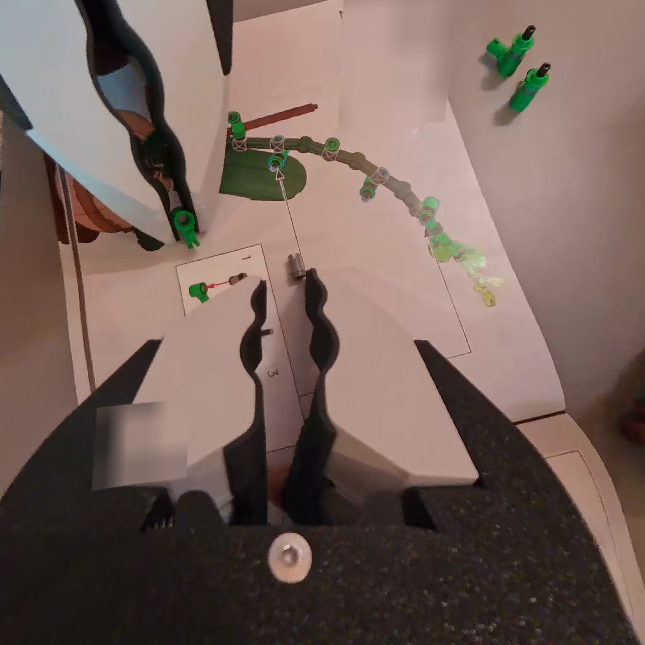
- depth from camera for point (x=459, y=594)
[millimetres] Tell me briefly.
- Estimated at 49 mm.
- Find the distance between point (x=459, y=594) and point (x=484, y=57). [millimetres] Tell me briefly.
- I'd say 196 mm.
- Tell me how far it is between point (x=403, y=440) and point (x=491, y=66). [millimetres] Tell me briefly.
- Approximately 172 mm.
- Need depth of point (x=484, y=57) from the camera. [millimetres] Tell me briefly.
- Its depth is about 162 mm.
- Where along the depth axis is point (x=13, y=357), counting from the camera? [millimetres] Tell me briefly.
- Roughly 141 mm.
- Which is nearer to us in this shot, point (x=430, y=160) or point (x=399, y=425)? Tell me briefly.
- Point (x=399, y=425) is the nearer one.
